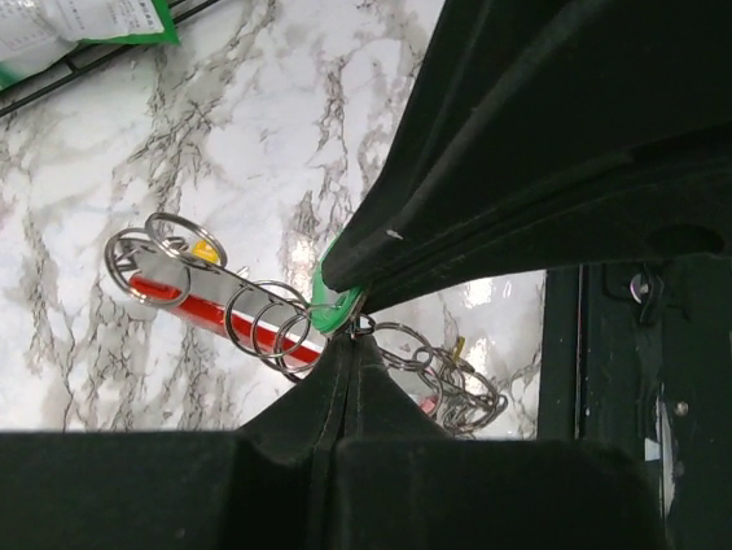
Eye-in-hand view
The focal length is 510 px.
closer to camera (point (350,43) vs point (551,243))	Point (551,243)
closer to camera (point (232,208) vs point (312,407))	Point (312,407)
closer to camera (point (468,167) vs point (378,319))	Point (468,167)
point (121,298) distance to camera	393 millimeters
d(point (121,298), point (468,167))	381 millimeters
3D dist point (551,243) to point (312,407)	50 millimeters
